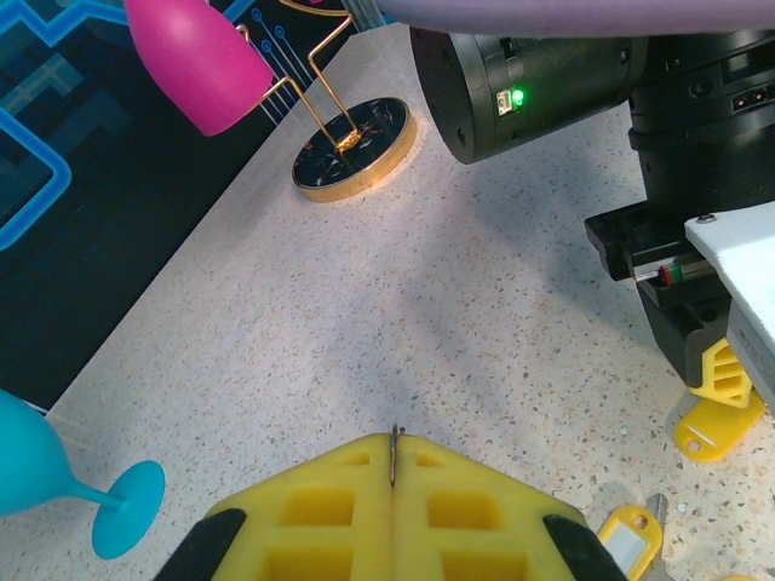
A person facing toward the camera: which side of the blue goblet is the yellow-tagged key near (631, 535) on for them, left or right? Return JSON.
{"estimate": "left"}
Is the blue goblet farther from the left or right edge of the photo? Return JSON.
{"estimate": "right"}
